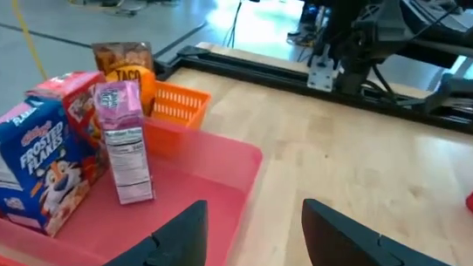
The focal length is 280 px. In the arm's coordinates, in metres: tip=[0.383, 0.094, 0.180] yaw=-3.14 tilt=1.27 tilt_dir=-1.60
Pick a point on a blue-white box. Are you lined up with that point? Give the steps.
Blue-white box: pixel (23, 166)
Going straight down, the gripper lands: below the image
Error right in the image ≈ -0.172 m
Error up in the image ≈ 0.105 m
Image right, in the arm's axes = (cos(yaw), sin(yaw)) = (cos(-3.14), sin(-3.14)) = (-1.000, -0.002)
Image up, in the arm's axes = (-sin(yaw), cos(yaw)) = (0.002, -1.000)
Move = error right × image right + error up × image up = -0.172 × (-1.000, -0.002) + 0.105 × (0.002, -1.000) = (0.172, -0.105) m
Target = tip + move = (0.383, 0.094) + (0.172, -0.105) = (0.555, -0.011) m
Length of the move = √(0.172² + (-0.105)²) = 0.202 m
Lined up (within 0.02 m)? 0.202 ≥ 0.02, so no
